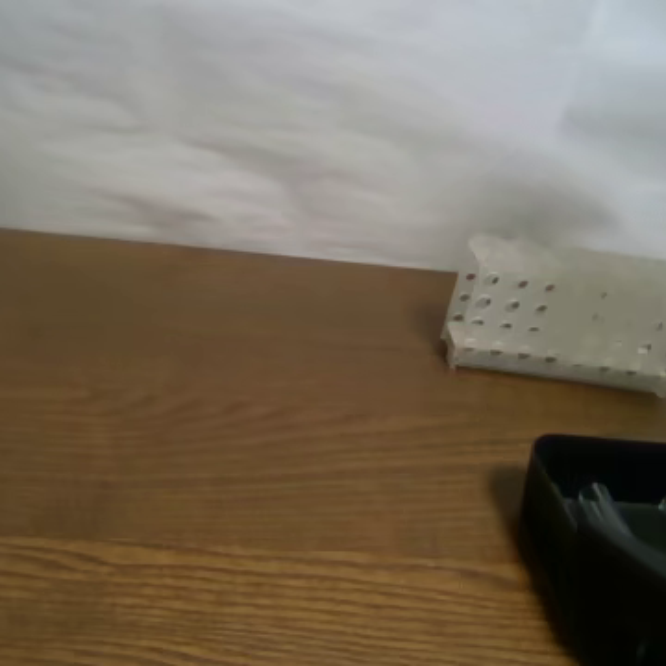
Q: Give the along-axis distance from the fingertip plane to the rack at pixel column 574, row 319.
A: 36.1 cm
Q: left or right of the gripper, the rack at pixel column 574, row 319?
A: Right
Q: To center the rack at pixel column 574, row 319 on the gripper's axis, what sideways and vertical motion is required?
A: Right 22.9 cm; down 12.2 cm
